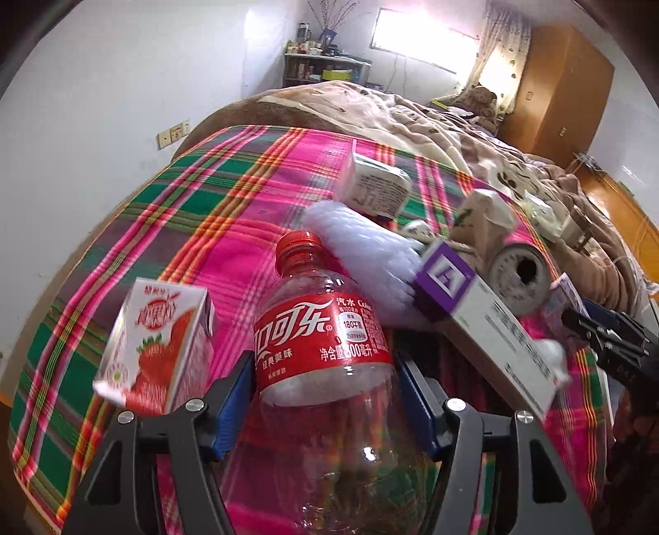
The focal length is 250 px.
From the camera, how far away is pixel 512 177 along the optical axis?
2.010ft

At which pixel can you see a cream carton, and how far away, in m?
(377, 185), 0.196 m

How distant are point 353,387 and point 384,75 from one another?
107.98 inches

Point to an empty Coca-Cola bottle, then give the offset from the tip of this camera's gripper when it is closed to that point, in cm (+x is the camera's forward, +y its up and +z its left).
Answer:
(325,342), offset (-4.1, 1.6, 0.0)

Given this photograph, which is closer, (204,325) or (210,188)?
(204,325)

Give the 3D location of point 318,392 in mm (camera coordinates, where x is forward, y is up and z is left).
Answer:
(81, -35, 3)

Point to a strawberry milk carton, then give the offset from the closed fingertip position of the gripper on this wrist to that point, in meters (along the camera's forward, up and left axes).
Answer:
(159, 346), offset (-0.033, 0.008, 0.078)

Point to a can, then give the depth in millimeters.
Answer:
(521, 274), 125 millimeters

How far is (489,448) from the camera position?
0.06 metres

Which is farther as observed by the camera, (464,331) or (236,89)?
(236,89)

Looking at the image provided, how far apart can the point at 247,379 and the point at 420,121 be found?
3.234 ft

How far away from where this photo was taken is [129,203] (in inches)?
7.88

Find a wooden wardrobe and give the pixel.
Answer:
[564,91]

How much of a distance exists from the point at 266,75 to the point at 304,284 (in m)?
2.20

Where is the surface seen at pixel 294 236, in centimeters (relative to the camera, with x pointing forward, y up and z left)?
(14.1, 3.0, 1.8)

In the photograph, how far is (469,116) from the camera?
160.1 cm

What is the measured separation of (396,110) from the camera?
33.11 inches

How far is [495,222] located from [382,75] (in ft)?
8.63

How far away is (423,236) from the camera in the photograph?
17.8cm

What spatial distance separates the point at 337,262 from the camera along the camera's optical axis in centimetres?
13.8

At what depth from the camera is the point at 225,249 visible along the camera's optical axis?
18.1 centimetres

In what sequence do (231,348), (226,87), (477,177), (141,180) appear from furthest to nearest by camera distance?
(226,87) → (141,180) → (477,177) → (231,348)
